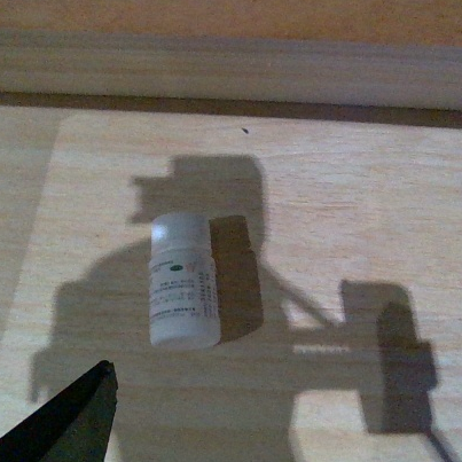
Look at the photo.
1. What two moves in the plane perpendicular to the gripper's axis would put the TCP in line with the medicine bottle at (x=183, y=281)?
left 4.0 centimetres, down 2.6 centimetres
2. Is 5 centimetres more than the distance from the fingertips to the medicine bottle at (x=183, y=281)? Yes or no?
no
